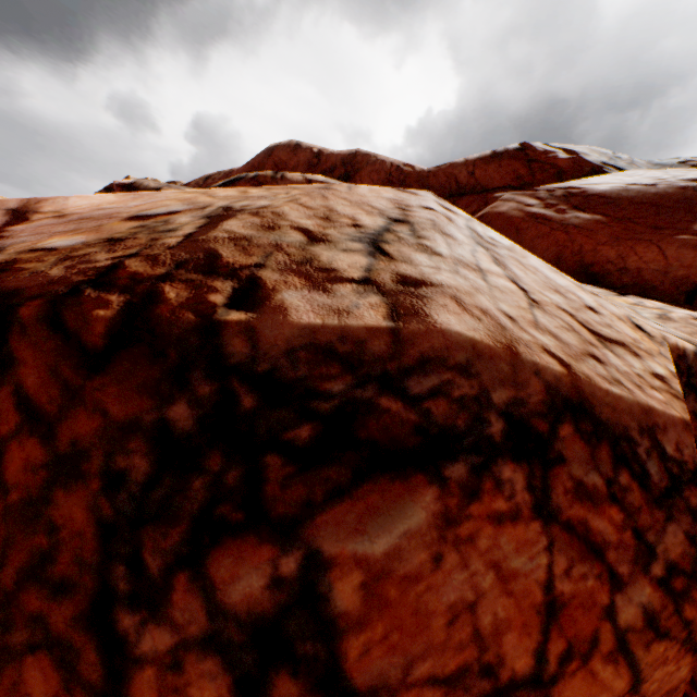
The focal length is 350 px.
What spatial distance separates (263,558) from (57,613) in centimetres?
111

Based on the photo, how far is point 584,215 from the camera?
10.8 m

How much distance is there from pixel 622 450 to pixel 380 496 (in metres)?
2.42

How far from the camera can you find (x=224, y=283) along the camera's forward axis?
8.55ft

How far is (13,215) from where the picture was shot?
14.1 feet

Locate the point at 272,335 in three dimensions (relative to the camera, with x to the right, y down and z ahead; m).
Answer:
(-0.51, -0.08, 2.35)

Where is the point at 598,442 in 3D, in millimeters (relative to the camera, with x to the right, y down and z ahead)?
(2180, 821, 3039)

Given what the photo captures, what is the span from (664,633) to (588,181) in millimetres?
14180

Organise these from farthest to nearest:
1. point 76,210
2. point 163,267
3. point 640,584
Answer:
point 76,210 → point 640,584 → point 163,267

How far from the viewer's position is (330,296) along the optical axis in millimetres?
2701

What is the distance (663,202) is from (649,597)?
11851 millimetres

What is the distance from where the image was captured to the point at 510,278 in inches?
162

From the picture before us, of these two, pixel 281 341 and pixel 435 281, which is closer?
pixel 281 341

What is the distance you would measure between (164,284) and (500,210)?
12.3 m

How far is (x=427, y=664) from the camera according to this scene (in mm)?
2174

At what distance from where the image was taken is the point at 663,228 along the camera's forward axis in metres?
9.59

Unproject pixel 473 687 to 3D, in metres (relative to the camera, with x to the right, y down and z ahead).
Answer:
(0.80, 2.19, 2.25)

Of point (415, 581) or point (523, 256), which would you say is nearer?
point (415, 581)

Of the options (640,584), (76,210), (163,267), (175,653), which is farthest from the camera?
(76,210)

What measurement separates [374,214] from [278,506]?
3440 mm

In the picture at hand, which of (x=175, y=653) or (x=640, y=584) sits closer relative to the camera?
(x=175, y=653)

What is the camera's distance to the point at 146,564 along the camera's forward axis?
1.94 meters

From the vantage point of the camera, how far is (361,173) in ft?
54.3
